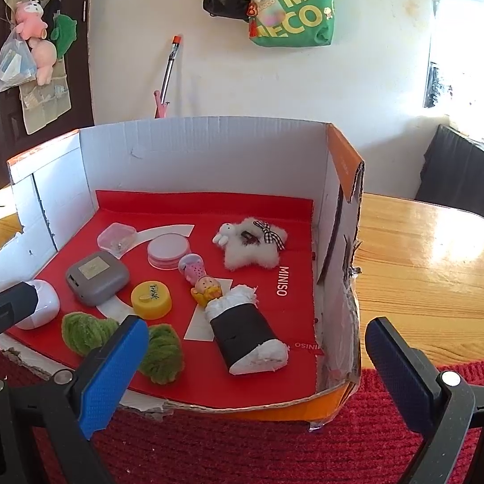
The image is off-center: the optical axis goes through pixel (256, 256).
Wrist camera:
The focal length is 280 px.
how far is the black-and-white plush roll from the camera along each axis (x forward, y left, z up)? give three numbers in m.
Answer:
(0.145, 0.000, -0.046)
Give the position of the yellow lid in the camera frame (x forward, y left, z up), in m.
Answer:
(0.185, 0.069, -0.026)
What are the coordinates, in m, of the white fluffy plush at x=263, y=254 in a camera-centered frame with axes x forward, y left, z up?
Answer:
(0.223, -0.013, 0.004)
